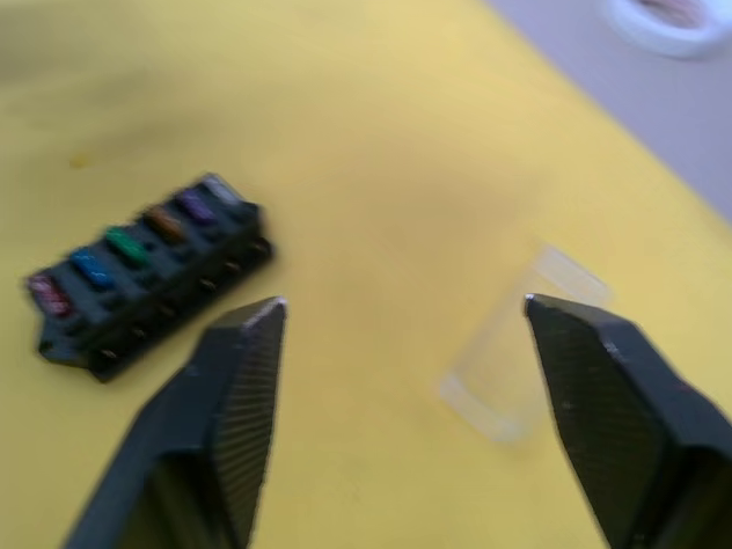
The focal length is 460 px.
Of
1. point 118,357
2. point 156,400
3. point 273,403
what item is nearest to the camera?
point 156,400

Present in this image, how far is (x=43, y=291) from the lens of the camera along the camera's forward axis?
17.7cm

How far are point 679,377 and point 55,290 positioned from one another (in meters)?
0.204

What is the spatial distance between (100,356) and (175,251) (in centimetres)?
5.1

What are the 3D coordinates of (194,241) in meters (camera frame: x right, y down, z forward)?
(-0.074, -0.014, 0.195)

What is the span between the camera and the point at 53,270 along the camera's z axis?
7.23 inches

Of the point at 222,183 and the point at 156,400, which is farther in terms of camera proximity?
the point at 222,183

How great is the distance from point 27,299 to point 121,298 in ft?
0.195

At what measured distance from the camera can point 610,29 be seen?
1.273ft

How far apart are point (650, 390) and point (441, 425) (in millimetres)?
125

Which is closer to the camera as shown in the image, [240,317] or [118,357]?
[240,317]

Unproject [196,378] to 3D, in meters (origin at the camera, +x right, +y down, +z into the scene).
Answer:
(-0.025, 0.015, 0.066)

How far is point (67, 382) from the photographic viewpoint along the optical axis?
0.187 meters

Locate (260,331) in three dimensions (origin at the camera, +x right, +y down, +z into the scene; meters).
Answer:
(-0.018, 0.010, 0.080)

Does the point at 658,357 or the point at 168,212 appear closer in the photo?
the point at 658,357

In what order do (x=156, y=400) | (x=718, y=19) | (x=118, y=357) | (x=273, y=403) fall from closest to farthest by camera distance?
(x=156, y=400) < (x=273, y=403) < (x=118, y=357) < (x=718, y=19)

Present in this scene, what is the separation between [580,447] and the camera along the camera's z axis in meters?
0.080

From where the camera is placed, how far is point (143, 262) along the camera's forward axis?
186 mm

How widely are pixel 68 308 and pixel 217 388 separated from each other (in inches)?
5.73

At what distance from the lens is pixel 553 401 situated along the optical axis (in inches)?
3.65

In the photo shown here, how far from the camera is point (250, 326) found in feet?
0.255

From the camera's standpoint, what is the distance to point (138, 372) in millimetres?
193

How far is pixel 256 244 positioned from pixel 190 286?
3.5 cm
